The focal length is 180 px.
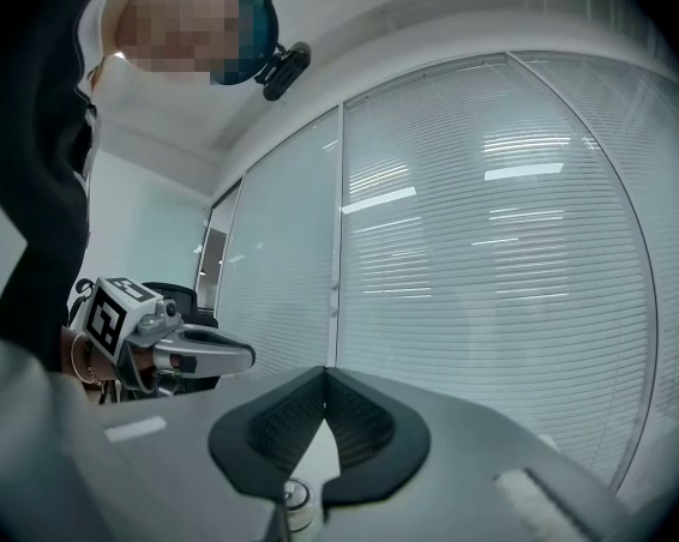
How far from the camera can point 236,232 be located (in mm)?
1297

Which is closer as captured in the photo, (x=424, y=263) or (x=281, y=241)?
(x=424, y=263)

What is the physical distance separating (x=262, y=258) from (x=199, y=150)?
250.0 cm

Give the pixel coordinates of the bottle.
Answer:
(295, 500)

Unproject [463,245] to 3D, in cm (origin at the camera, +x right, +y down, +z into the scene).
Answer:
(37.2, -8.0, 49.1)

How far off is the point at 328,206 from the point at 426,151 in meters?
0.473

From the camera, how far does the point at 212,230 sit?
1.955 m

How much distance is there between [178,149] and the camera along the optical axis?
168.2cm

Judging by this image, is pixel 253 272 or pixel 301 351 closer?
pixel 301 351

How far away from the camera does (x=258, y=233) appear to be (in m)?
1.098

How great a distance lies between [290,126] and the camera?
1.261m

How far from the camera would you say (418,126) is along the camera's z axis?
66.6cm

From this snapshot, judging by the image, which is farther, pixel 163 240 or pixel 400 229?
pixel 163 240

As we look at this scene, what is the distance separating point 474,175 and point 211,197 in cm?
280.6

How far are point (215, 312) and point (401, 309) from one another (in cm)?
135.9

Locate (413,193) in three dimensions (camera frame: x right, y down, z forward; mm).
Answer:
(268, -280, 615)

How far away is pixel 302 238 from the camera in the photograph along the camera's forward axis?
0.845 meters

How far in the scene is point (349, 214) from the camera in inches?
28.98
